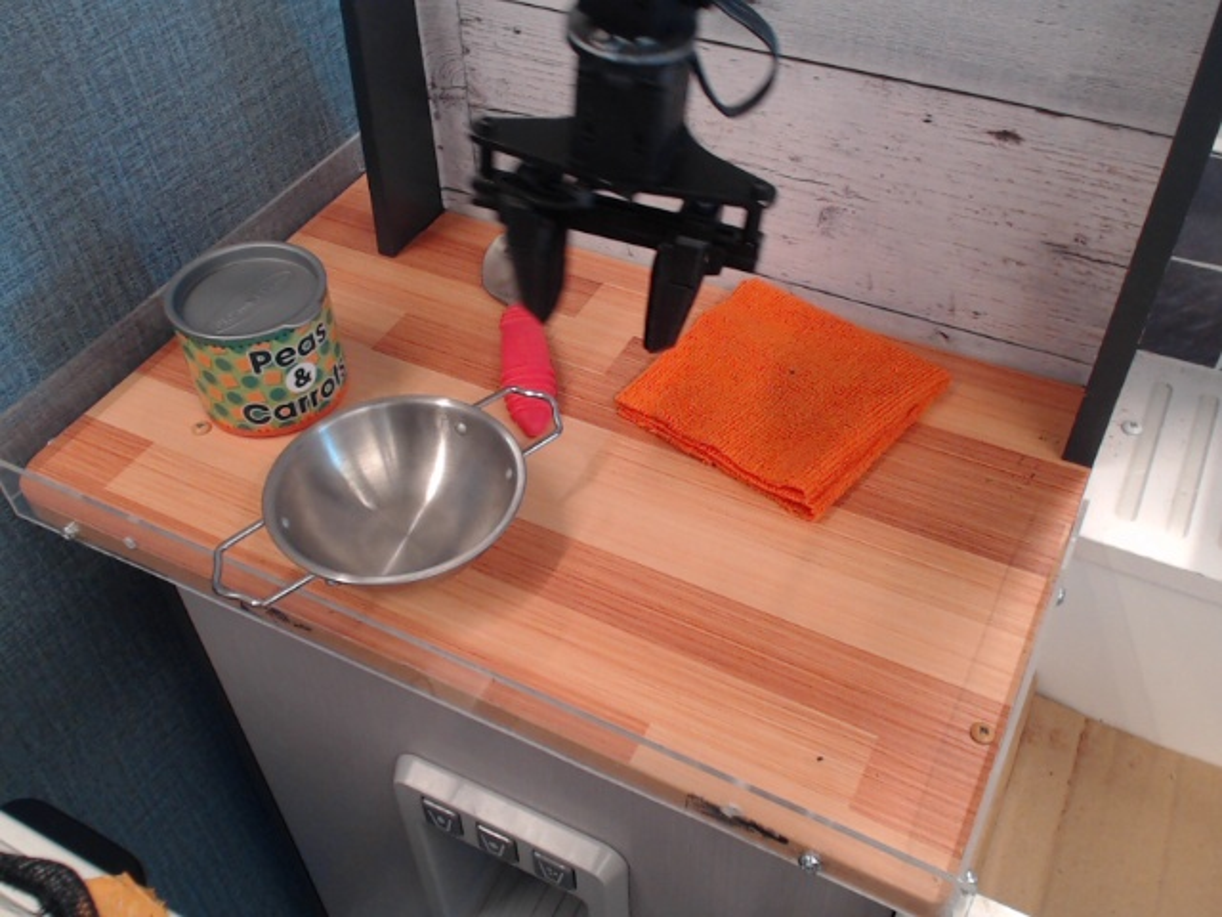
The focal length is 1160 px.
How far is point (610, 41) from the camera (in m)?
0.336
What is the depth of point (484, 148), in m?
0.386
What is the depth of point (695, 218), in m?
0.378
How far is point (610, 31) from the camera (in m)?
0.336
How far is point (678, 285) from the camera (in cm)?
38.8
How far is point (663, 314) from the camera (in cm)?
39.9
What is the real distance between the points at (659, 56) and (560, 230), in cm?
9.2
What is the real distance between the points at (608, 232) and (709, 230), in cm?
3.6
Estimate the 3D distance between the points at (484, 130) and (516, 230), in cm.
3.4
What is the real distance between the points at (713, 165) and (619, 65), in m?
0.058
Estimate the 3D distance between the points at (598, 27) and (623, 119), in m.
0.028
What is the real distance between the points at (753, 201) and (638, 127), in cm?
4.3
